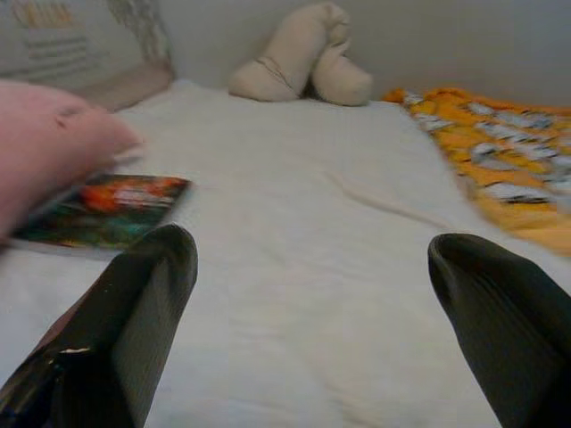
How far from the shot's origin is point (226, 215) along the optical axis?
0.495m

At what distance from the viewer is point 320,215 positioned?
0.522m

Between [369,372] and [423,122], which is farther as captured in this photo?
[423,122]

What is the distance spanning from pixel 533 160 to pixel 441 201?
360mm

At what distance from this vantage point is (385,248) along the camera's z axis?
1.518ft

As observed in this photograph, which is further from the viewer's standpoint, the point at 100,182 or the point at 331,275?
the point at 100,182

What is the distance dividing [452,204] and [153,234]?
577mm

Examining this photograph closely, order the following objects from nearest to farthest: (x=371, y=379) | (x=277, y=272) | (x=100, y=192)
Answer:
(x=371, y=379)
(x=277, y=272)
(x=100, y=192)

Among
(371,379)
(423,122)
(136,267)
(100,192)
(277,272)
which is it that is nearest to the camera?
(136,267)

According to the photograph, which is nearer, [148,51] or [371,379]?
[371,379]

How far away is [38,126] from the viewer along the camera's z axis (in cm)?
42.3

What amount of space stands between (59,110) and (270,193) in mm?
304

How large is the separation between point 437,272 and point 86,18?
1.041 meters

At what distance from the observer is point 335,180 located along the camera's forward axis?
63.3cm

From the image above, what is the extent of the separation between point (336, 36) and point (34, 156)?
99.6 centimetres

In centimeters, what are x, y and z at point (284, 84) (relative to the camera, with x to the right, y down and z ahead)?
(-0.5, -40.6, 114.5)

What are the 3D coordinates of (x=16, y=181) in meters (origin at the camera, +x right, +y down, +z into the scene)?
(-0.275, -0.032, 0.370)

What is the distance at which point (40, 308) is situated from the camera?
0.325 metres

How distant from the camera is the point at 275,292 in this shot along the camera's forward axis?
374mm

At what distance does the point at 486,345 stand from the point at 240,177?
0.548 metres

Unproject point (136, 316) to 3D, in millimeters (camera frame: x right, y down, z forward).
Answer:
(-26, 18, 64)

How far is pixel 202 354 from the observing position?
0.309 metres

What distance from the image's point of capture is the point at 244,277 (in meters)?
0.389
